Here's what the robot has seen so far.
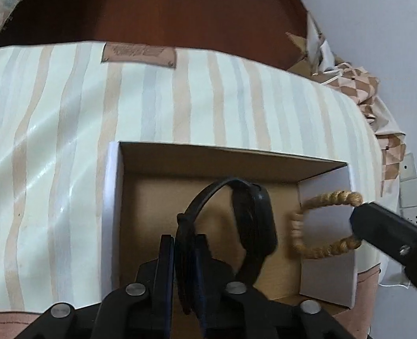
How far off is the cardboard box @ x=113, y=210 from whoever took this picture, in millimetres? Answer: 117 millimetres.
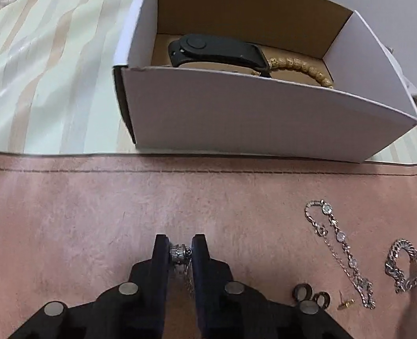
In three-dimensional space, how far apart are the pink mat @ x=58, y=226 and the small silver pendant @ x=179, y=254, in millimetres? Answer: 73 millimetres.
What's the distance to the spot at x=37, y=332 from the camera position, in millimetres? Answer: 43 millimetres.
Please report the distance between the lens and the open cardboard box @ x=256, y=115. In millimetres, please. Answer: 117 millimetres.
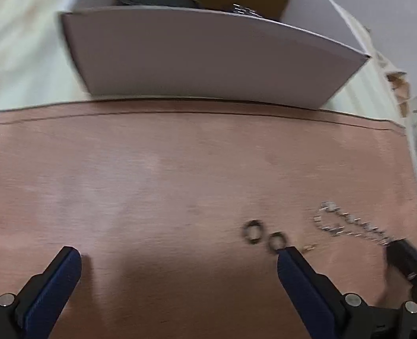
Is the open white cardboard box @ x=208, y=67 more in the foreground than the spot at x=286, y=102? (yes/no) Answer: Yes.
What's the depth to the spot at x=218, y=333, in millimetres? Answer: 114 millimetres.
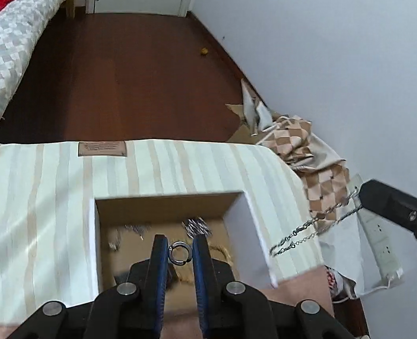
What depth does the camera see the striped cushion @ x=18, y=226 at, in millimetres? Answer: 228 millimetres.
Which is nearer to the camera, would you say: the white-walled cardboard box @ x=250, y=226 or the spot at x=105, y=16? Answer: The white-walled cardboard box @ x=250, y=226.
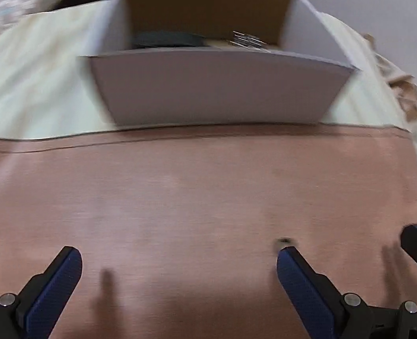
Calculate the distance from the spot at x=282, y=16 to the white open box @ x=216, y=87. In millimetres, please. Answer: 147 millimetres.
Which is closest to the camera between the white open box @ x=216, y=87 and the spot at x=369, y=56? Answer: The white open box @ x=216, y=87.
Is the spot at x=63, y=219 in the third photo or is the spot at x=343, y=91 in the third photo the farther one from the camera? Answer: The spot at x=343, y=91 in the third photo.
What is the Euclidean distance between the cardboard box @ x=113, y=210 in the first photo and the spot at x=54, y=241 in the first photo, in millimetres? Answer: 86 millimetres.
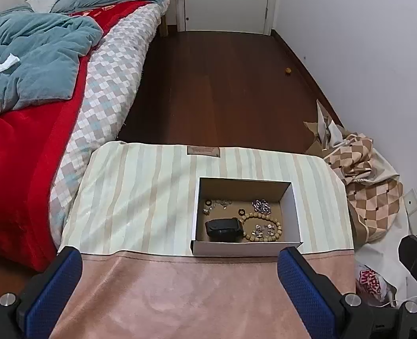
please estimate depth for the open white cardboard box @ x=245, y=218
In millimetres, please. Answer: 456 millimetres.
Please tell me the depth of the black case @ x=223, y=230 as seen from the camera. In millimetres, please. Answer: 393 millimetres.
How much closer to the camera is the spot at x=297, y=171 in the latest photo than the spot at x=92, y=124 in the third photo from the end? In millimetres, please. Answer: 391 millimetres.
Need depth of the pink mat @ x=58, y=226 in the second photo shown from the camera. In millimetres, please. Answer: 119 millimetres.
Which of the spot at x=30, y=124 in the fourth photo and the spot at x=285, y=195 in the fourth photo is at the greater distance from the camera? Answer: The spot at x=30, y=124 in the fourth photo.
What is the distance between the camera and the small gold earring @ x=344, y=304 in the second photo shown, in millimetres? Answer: 131 millimetres.
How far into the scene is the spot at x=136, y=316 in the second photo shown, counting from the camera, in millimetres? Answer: 62 millimetres.
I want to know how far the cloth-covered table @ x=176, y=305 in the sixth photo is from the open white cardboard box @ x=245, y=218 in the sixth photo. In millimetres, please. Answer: 204 millimetres.
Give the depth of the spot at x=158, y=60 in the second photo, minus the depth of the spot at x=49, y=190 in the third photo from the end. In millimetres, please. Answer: -97 millimetres.
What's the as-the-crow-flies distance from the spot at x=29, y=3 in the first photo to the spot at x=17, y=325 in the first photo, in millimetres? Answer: 1172 millimetres.
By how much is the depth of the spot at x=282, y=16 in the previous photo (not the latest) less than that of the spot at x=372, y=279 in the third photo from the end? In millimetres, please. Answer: 485 millimetres.
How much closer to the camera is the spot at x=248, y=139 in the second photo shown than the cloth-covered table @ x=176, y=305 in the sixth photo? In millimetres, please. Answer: 215 millimetres.
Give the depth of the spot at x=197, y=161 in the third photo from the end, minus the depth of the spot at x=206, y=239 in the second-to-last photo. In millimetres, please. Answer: 239 millimetres.
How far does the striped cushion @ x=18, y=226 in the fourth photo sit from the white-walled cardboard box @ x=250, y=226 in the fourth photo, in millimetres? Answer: 289 millimetres.
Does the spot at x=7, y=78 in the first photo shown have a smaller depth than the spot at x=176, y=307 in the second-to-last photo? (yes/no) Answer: No.
